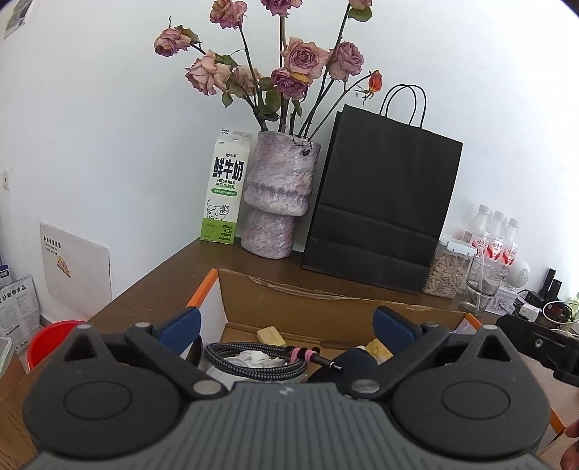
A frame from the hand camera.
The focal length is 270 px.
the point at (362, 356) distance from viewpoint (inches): 7.8
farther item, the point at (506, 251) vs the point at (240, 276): point at (506, 251)
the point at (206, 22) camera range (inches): 19.6
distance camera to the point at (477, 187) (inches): 21.4
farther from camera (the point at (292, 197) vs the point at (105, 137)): point at (105, 137)
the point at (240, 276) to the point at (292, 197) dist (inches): 9.9
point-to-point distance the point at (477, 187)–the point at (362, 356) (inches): 23.0
